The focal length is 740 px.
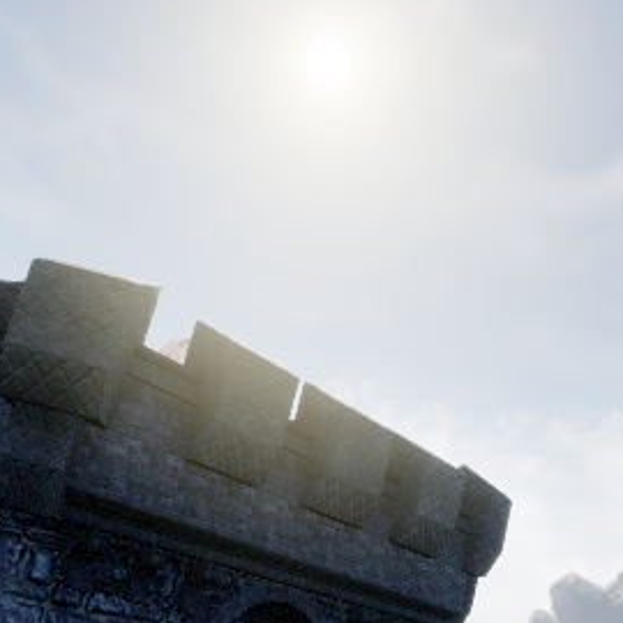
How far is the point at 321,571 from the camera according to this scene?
12160mm

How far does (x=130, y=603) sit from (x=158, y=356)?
3.60m

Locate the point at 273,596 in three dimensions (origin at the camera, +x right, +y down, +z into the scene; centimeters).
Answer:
(-65, 489, 1186)

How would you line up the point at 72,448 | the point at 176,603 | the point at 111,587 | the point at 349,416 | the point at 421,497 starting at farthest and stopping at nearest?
the point at 421,497
the point at 349,416
the point at 176,603
the point at 111,587
the point at 72,448

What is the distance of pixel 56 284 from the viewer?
9483mm

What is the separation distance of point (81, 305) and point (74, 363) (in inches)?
29.6

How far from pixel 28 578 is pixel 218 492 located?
296 centimetres

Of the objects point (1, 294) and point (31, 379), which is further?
point (1, 294)

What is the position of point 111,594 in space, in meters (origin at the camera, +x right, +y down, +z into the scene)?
(-2.85, 4.04, 9.83)

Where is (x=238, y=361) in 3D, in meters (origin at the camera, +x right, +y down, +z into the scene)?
(-1.06, 0.80, 10.69)

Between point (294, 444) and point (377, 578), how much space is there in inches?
135

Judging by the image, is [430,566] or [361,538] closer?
[361,538]

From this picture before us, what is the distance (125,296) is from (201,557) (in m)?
4.03

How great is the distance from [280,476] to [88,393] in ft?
12.6

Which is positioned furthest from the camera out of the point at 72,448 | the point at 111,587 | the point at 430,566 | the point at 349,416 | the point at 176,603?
the point at 430,566

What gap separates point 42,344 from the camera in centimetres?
917

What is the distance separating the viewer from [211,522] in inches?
418

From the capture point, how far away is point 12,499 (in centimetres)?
887

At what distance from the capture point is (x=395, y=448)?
568 inches

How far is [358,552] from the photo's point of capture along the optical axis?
1290 cm

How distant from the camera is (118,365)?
949 centimetres

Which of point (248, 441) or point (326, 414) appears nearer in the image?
point (248, 441)

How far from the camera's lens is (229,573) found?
1136 centimetres
